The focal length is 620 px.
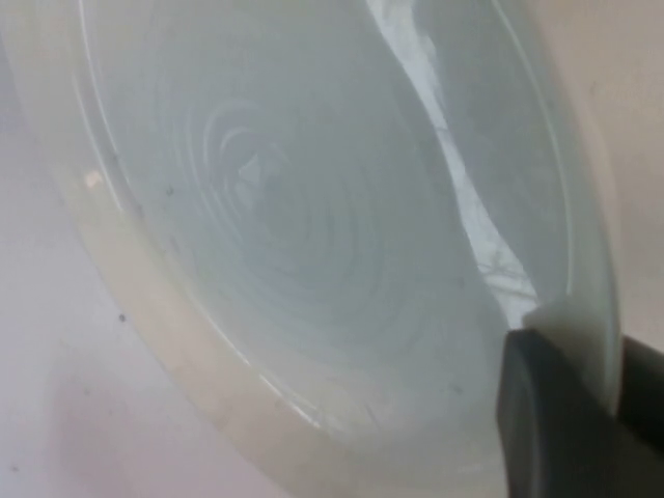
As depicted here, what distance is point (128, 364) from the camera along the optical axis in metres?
0.275

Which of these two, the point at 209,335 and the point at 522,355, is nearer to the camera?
the point at 522,355

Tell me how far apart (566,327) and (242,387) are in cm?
10.7

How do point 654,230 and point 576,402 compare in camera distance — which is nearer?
point 576,402

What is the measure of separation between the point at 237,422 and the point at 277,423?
0.047 feet

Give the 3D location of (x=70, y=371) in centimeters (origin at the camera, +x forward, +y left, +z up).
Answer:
(29.8, 12.0, -5.5)

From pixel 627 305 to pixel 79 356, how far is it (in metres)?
0.233

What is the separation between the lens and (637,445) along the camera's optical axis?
0.248ft

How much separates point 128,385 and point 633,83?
0.744 feet

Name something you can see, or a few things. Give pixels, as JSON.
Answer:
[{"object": "plate", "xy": [302, 229]}]

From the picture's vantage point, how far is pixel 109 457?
29.6cm

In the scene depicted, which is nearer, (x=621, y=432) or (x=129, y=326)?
(x=621, y=432)

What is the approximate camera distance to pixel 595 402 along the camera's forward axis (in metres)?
0.086

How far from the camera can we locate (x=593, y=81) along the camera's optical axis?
15.8 centimetres

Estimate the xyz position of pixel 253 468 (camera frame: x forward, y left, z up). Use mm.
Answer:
(244, 27, -83)

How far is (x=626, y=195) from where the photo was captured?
0.158 m

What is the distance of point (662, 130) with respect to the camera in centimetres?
15.2

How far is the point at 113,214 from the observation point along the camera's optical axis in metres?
0.206
